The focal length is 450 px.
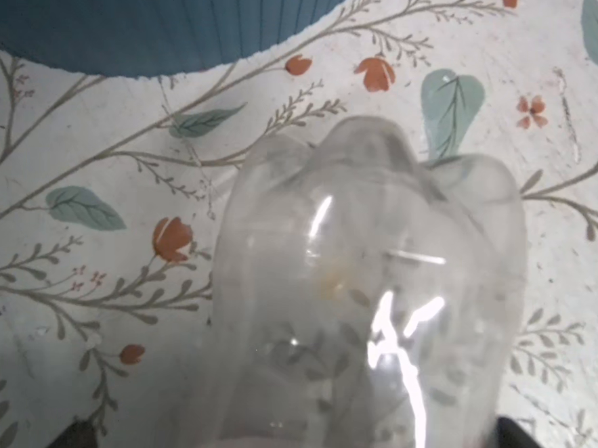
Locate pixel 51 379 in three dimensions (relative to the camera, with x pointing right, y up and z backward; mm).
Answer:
(-66, -39, -124)

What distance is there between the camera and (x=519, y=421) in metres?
0.131

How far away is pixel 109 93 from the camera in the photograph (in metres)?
0.134

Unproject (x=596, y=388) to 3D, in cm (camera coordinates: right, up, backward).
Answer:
(8.3, -4.2, -13.3)

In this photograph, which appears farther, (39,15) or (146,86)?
(146,86)

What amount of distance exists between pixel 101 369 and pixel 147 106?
0.231 feet

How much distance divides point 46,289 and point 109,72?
6.0cm

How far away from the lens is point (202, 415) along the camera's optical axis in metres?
0.126

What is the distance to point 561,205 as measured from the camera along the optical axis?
0.455 feet

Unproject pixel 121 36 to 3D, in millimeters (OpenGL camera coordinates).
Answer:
(-44, 44, -109)

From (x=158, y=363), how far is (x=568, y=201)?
0.127 meters

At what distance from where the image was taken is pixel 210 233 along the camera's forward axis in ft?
0.430

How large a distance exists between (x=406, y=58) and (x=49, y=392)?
13.6 centimetres

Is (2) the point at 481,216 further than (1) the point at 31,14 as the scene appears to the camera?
Yes

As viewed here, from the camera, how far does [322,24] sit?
0.141 m

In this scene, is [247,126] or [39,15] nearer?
[39,15]

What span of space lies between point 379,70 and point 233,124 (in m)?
0.048

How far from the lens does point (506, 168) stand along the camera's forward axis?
0.456ft

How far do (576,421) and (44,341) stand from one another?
14.7 cm

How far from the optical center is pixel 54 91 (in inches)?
5.22

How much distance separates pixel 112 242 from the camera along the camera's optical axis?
129mm
